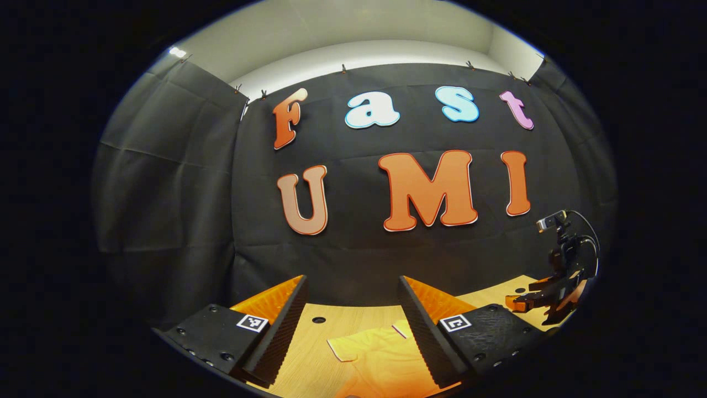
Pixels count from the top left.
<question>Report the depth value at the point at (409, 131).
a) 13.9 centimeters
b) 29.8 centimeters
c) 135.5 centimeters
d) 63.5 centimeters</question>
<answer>d)</answer>
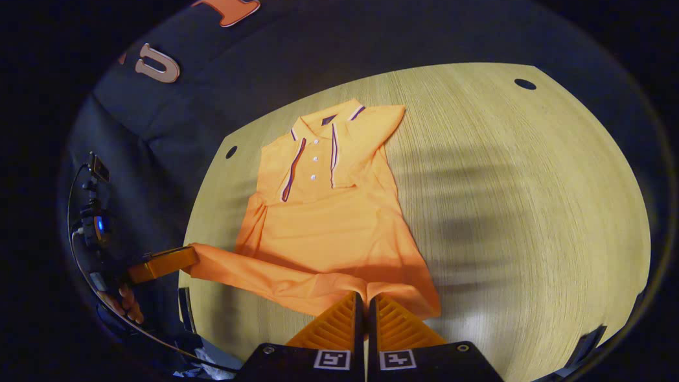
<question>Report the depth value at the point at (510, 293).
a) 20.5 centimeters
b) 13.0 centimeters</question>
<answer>b)</answer>
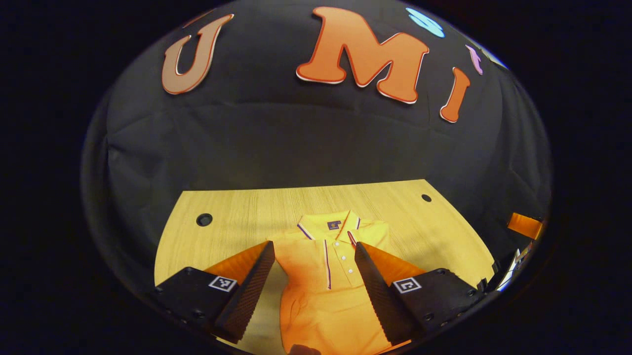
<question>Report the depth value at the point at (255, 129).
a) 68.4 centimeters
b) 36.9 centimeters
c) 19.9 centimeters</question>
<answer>b)</answer>
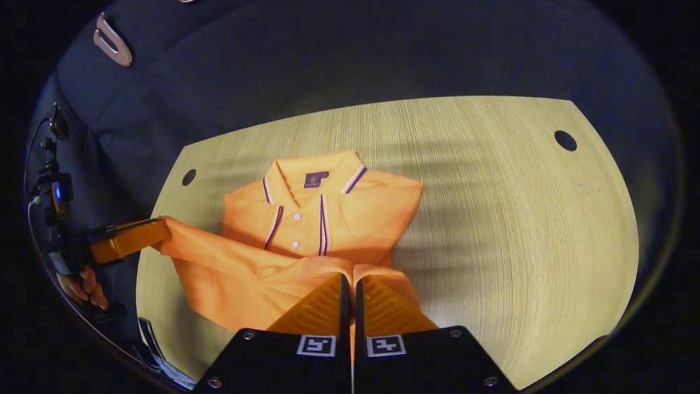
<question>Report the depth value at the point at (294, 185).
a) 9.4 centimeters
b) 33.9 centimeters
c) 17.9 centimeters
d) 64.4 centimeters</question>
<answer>b)</answer>
